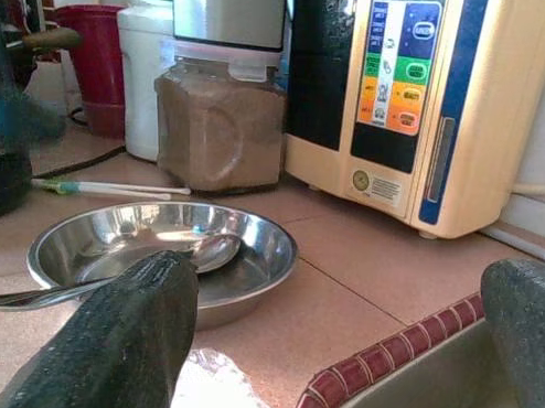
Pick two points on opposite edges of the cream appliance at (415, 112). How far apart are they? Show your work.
Real size ≈ 23.3 cm
Endpoints: (289, 107), (532, 117)
Size in pixels = √((532 − 289)² + (117 − 107)²) = 243 px
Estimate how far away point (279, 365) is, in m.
0.236
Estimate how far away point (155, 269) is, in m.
0.084
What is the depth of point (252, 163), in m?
0.455
